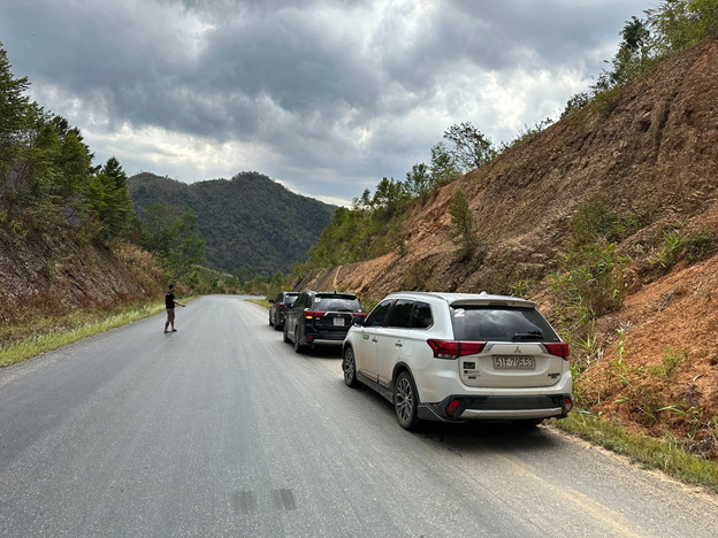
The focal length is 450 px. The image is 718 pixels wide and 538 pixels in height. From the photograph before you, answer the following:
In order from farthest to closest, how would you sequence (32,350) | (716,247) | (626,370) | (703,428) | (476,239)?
(476,239), (32,350), (716,247), (626,370), (703,428)

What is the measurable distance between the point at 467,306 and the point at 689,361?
3022 mm

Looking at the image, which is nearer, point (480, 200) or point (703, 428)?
point (703, 428)

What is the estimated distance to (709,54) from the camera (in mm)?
12547

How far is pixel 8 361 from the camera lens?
930 cm

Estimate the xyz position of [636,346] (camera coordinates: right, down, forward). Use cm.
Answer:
(420, 117, 675)

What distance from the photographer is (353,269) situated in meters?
32.1

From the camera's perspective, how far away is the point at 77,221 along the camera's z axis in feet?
106

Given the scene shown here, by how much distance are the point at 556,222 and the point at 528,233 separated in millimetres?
1057

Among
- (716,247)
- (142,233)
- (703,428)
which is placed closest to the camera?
(703,428)

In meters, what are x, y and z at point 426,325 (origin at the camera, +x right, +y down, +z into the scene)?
(0.84, 0.71, 5.60)

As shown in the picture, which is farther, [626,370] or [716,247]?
[716,247]

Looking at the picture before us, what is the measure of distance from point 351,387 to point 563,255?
265 inches

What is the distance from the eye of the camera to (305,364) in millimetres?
10305

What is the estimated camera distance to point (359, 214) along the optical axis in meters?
46.7

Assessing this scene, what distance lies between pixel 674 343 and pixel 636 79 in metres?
13.4

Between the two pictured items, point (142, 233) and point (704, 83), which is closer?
point (704, 83)

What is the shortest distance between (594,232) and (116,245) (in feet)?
135

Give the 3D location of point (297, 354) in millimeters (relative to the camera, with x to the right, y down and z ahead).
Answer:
(-1644, 2290, 11930)

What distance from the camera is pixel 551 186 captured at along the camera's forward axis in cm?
1647

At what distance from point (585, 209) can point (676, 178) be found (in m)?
2.07

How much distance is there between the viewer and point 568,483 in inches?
158

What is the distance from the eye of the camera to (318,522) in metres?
3.17
